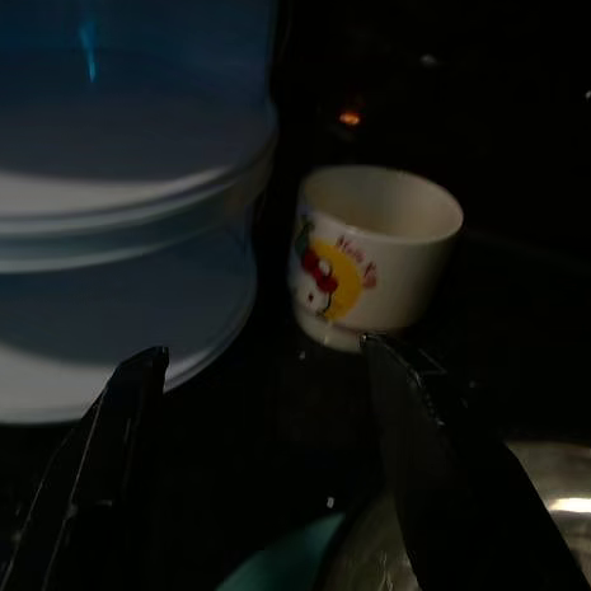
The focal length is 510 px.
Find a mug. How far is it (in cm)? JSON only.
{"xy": [406, 216], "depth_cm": 35.2}
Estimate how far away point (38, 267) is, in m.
0.194
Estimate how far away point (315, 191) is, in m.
0.334
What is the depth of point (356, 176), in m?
0.346
